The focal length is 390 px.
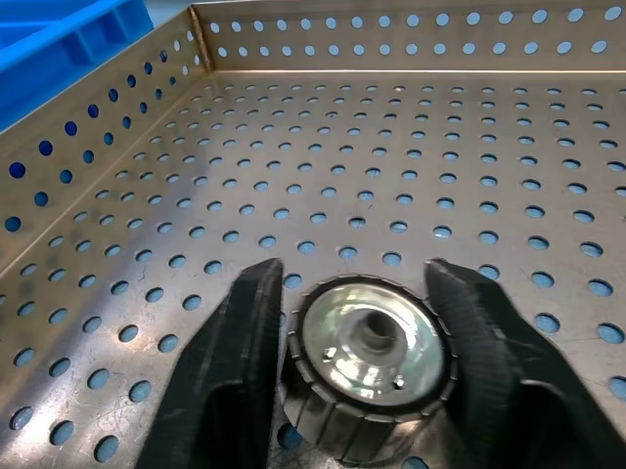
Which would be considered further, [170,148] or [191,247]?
[170,148]

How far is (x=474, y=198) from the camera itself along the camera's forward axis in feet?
0.476

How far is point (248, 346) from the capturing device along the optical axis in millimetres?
65

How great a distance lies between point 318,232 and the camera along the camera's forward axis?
0.144 m

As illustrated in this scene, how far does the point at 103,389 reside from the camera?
0.112m

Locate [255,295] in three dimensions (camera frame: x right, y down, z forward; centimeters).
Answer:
(-1.1, 1.2, 8.0)

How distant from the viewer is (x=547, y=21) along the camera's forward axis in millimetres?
188

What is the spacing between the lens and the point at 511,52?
20.0cm

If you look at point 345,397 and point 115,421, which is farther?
point 115,421

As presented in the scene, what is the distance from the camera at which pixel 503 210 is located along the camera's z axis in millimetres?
139

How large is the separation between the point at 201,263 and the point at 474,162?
117mm

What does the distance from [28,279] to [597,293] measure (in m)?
0.197

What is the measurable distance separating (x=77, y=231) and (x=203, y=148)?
0.070 m

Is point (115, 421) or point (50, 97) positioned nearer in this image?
point (115, 421)

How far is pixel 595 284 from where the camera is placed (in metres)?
0.115

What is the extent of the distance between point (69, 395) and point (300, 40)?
0.213m

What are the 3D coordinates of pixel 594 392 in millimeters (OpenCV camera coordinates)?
(71, 38, 94)
